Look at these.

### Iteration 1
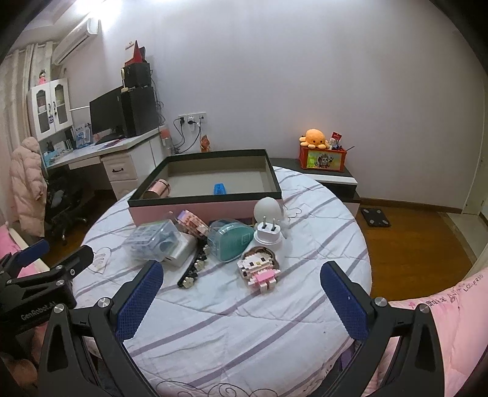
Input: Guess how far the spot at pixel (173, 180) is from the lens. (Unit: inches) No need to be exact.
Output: 19 inches
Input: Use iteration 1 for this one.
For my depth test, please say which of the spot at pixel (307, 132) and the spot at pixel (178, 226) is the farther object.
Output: the spot at pixel (307, 132)
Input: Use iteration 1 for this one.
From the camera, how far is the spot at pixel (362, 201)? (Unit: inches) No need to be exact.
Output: 60 inches

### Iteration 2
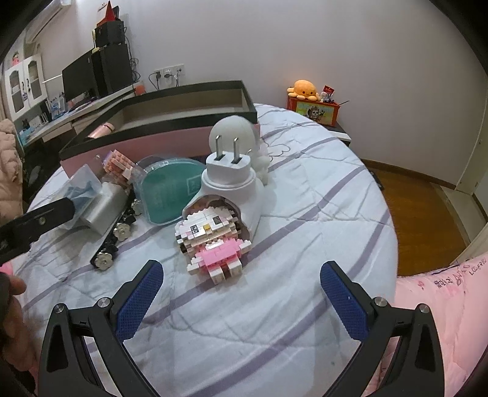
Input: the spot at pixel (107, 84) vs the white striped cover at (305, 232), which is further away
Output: the spot at pixel (107, 84)
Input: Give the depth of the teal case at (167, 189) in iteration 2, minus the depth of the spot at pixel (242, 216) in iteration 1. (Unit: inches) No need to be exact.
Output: -7 inches
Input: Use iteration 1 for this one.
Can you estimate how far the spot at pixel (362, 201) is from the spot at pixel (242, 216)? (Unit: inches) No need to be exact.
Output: 66 inches
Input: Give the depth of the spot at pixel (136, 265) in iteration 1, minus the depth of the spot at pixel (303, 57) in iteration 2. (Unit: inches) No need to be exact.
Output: -26 inches
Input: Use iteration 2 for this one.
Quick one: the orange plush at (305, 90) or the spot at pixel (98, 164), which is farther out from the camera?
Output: the orange plush at (305, 90)
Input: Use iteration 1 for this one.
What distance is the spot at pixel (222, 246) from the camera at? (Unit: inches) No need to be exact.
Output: 10 inches
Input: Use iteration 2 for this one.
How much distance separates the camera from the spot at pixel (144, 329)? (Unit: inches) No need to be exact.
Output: 4 inches
